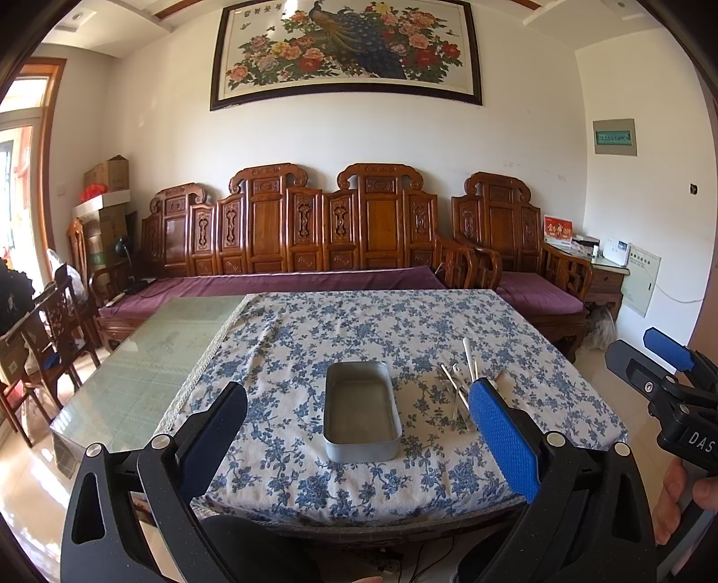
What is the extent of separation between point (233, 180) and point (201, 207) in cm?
29.3

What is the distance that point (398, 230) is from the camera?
1.61 meters

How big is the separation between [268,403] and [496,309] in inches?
31.28

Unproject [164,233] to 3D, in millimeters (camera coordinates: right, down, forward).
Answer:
(-1388, -513, 1571)

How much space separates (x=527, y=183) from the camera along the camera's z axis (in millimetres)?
1555

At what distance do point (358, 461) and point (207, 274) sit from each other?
1.67 m

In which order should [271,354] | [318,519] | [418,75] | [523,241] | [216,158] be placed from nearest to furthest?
[318,519]
[271,354]
[418,75]
[216,158]
[523,241]

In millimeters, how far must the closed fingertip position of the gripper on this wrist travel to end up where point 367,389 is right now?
442

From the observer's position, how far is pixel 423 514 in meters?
0.32

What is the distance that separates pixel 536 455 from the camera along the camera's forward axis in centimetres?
6.2

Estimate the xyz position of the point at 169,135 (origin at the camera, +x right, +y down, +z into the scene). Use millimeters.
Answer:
(-1365, -1227, 1354)

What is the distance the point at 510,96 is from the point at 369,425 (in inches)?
84.96

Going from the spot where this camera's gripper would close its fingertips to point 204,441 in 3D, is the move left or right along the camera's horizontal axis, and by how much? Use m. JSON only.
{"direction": "left", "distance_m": 0.053}

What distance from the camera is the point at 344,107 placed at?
1388 mm

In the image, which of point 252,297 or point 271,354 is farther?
point 252,297

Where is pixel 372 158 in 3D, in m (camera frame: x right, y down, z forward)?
(0.084, -0.905, 1.528)

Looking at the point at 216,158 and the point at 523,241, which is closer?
the point at 216,158

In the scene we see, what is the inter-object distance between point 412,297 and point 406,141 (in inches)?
43.89

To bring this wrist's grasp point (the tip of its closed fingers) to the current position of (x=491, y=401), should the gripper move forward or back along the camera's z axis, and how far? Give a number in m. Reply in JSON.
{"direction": "back", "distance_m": 0.037}

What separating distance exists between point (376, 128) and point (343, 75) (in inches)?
16.94

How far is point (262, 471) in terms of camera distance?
0.36 metres

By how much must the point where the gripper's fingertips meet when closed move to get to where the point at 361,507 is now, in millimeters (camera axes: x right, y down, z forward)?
(4, 252, 185)

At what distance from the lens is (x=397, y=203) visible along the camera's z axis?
5.165 feet

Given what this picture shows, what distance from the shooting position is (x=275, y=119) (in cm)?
139.9

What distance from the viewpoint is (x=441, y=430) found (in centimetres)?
44.4

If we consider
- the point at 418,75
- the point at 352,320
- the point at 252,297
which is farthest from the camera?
the point at 418,75

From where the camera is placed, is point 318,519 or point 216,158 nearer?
point 318,519
